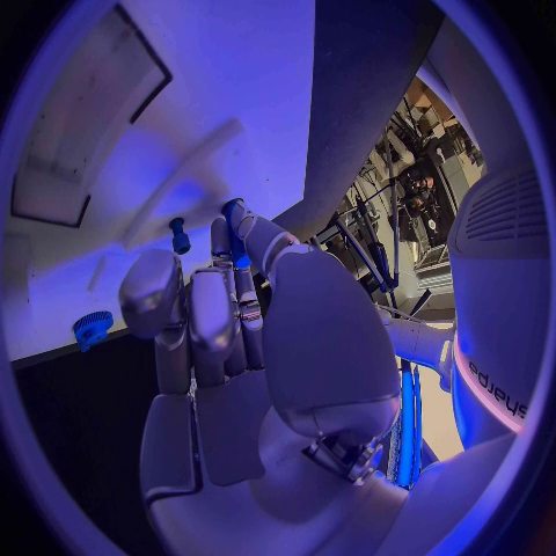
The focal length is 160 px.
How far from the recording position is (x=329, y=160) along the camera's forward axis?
172 mm

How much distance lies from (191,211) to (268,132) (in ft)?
0.246

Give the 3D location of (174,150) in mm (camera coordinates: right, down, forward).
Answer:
(-54, -55, 63)

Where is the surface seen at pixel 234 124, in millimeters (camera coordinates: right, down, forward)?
(-23, -72, 73)

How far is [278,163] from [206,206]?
0.072 meters

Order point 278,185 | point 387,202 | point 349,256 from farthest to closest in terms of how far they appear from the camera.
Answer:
point 387,202, point 349,256, point 278,185

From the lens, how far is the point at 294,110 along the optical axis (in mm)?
85

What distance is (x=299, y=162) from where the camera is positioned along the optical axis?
146mm

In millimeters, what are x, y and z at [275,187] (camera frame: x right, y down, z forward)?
(1, -80, 162)

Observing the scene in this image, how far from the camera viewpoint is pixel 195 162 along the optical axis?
77 millimetres

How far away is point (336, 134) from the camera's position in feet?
0.428

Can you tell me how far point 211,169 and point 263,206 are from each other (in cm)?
10.1

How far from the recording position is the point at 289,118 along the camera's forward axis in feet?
0.293

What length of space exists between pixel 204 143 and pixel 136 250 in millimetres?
91

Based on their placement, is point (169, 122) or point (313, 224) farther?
point (313, 224)

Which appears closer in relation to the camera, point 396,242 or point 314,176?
point 314,176

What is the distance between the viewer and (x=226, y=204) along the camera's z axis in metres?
0.130

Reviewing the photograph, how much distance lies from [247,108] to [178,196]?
0.206ft

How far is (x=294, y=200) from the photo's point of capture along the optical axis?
0.226 m

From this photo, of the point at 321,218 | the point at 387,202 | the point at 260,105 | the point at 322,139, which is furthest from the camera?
the point at 387,202

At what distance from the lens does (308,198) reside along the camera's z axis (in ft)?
0.825

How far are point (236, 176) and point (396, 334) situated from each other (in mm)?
500
